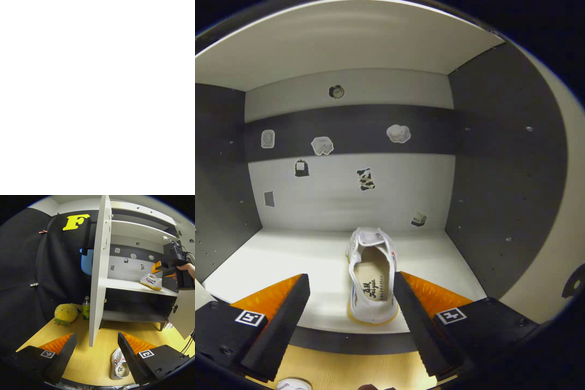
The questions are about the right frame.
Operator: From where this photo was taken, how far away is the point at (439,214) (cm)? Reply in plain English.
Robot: The point at (439,214) sits 40.9 cm from the camera.
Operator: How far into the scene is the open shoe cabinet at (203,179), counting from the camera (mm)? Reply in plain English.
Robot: In camera coordinates, the open shoe cabinet at (203,179) has a depth of 165 mm.
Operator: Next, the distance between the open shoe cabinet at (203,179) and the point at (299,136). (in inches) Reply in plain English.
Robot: Measured in 3D, the distance from the open shoe cabinet at (203,179) to the point at (299,136) is 9.1 in.
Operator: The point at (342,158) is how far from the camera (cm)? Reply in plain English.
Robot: The distance between the lens and the point at (342,158) is 34.4 cm.
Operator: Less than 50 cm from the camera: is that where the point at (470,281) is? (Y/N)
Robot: Y
